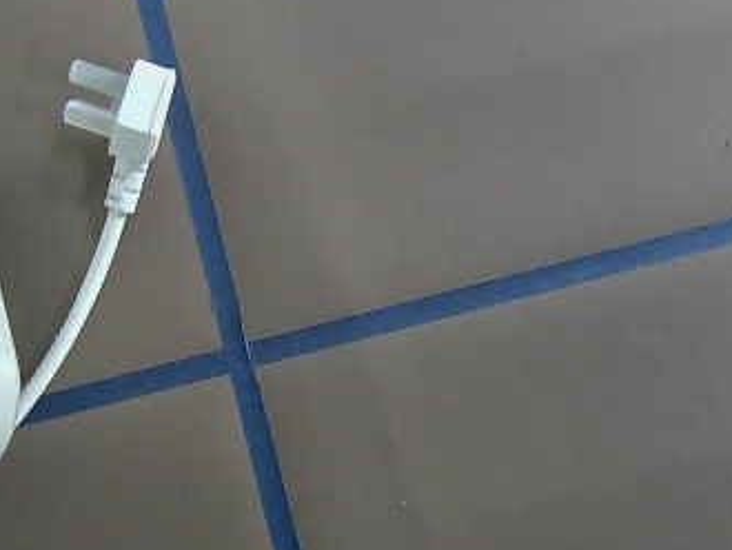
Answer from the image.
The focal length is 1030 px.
**So how far away from us is the spot at pixel (x=442, y=355) in this picture?
[A] 25 inches
[B] 16 inches**
[B] 16 inches

**Report the point-to-point distance between the spot at pixel (x=524, y=462) and the spot at pixel (x=136, y=358).
[A] 3 inches
[B] 6 inches**
[B] 6 inches

**Distance of the spot at pixel (x=442, y=355) relative to the spot at pixel (x=65, y=34)?
[A] 11 inches
[B] 16 inches
[C] 8 inches**
[C] 8 inches

**I'd like the distance from the camera to the spot at pixel (x=160, y=411).
[A] 8 inches
[B] 4 inches
[C] 2 inches
[D] 15 inches**
[D] 15 inches

**quick q: the spot at pixel (x=92, y=242) under 20 inches from the cam?
[A] Yes
[B] No**
[A] Yes

**The spot at pixel (x=1, y=491) is less than 31 inches from camera, true?
[A] Yes
[B] No**
[A] Yes

